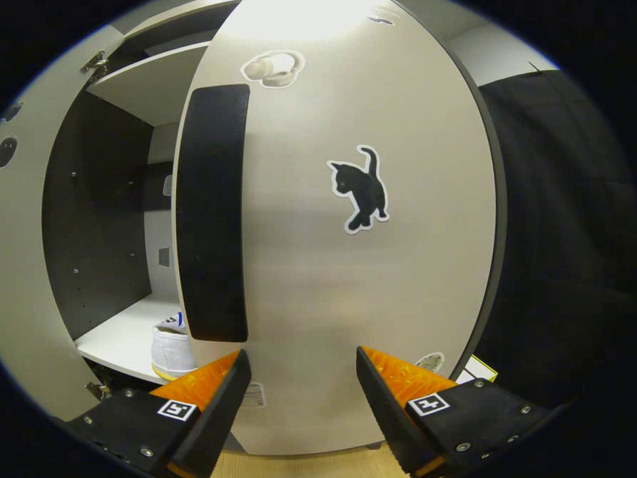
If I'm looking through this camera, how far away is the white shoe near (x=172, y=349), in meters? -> 0.159 m
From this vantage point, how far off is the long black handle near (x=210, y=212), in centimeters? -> 9.4 cm
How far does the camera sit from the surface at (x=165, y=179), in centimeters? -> 42.1 cm
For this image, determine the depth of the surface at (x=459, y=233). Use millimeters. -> 158 mm
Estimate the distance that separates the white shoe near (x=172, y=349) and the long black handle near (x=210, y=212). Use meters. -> 0.174 m
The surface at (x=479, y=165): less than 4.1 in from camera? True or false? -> false
